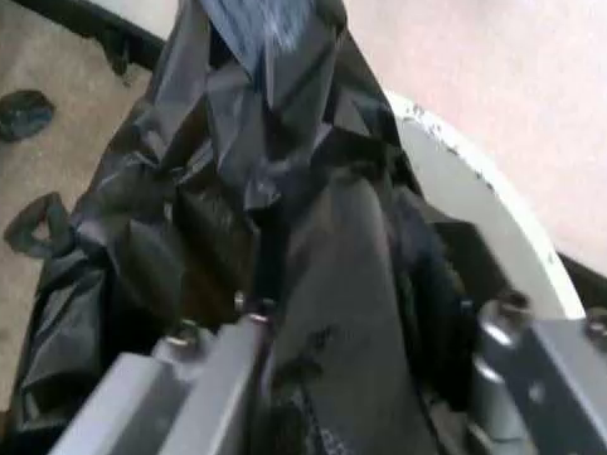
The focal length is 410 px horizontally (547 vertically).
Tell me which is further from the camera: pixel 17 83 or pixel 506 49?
pixel 17 83

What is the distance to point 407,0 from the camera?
36.9 cm

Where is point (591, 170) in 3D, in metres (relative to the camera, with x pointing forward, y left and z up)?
(0.402, -0.289, 0.043)

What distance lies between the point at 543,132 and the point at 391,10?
0.176m

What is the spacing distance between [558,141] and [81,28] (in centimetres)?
58.9

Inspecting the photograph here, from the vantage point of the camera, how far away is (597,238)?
1.478 ft

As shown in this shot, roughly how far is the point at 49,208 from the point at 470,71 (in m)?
0.462

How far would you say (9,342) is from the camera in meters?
0.405

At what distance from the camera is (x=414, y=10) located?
1.224ft

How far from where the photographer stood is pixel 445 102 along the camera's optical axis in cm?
42.0

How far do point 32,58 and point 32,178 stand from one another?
143 millimetres

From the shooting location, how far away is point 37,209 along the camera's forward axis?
0.461 meters

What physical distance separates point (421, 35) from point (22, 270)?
0.445 m

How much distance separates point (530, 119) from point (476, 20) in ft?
0.320

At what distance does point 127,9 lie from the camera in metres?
0.513

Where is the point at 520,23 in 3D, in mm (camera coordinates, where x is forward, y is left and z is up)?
(343, -186, 131)

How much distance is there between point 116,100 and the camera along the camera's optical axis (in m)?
0.532

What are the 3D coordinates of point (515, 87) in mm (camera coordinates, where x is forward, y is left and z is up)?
(381, -201, 99)

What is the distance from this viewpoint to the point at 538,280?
0.226m

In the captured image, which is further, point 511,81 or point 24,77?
point 24,77

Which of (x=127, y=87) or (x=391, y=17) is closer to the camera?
(x=391, y=17)
